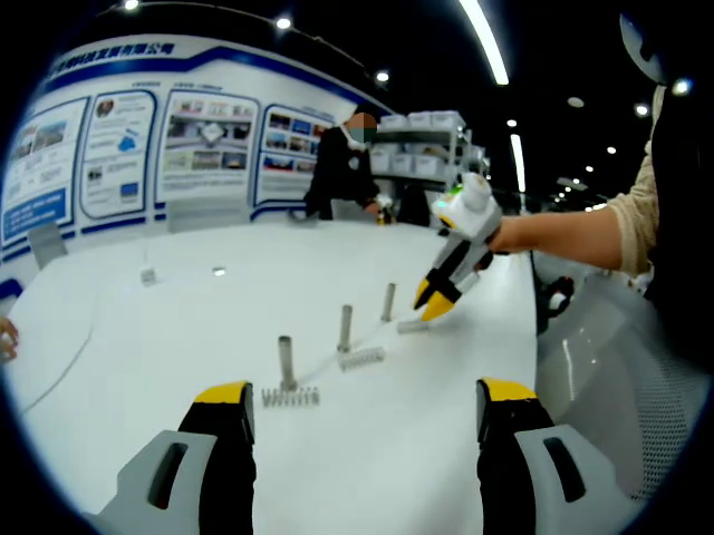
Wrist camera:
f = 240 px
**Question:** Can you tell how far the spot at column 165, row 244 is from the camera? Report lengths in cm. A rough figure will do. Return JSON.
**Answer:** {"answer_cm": 60}

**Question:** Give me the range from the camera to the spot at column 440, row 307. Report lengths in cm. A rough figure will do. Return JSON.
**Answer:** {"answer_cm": 30}

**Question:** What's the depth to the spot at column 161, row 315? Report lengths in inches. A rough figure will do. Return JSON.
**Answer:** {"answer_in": 10}

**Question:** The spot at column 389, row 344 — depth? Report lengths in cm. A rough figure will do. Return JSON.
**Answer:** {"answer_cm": 29}

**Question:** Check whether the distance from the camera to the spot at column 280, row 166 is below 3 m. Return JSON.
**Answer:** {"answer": true}

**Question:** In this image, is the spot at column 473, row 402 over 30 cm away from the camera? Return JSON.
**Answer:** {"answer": false}

